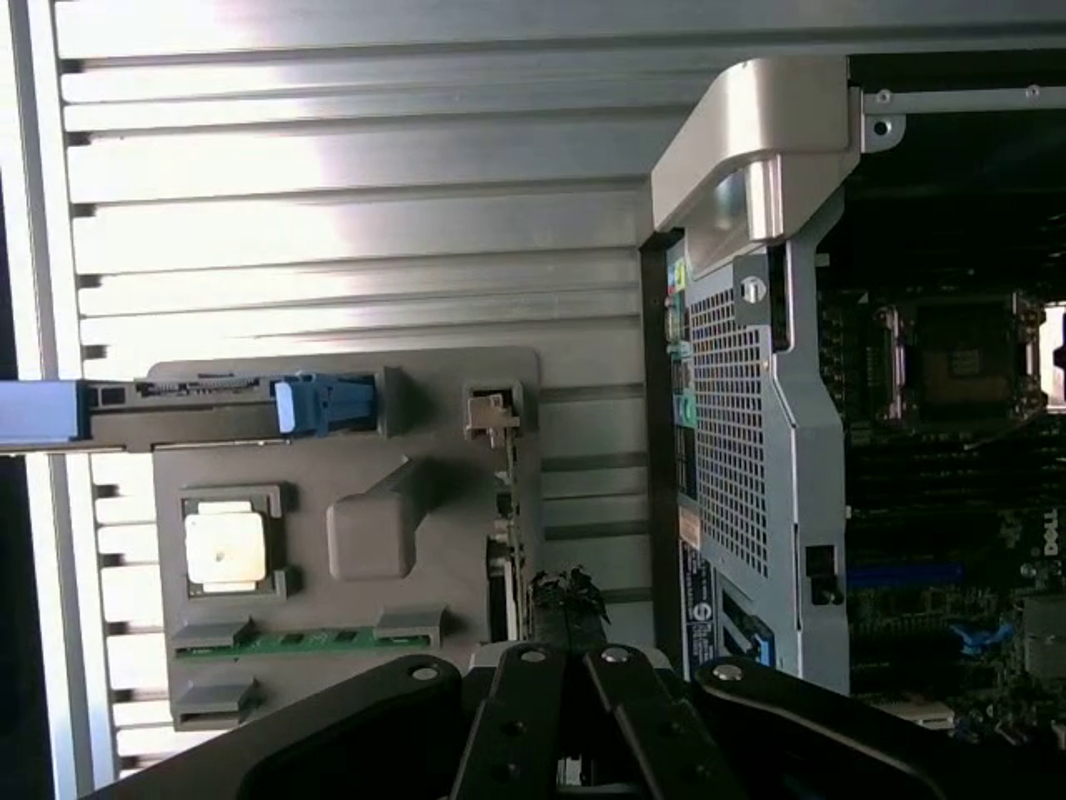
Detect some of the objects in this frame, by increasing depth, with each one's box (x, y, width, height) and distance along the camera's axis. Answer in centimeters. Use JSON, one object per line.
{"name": "blue and gray plastic bracket", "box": [0, 373, 380, 80], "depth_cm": 21.2}
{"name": "gray parts tray", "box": [150, 348, 391, 379], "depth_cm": 23.2}
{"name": "green RAM module", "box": [175, 627, 255, 31], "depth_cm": 35.6}

